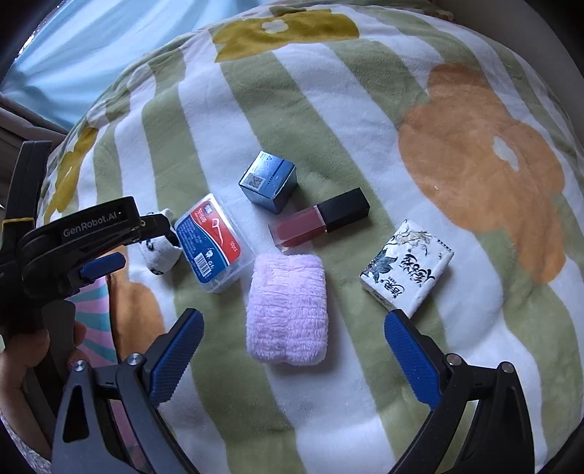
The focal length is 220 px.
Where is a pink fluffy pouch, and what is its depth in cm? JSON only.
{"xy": [287, 326], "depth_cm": 12.8}
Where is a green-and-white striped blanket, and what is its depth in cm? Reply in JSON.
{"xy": [400, 104], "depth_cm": 18.3}
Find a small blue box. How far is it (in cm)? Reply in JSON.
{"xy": [268, 183], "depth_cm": 16.8}
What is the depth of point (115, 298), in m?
0.200
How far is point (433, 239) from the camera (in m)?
0.136
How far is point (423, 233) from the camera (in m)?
0.140
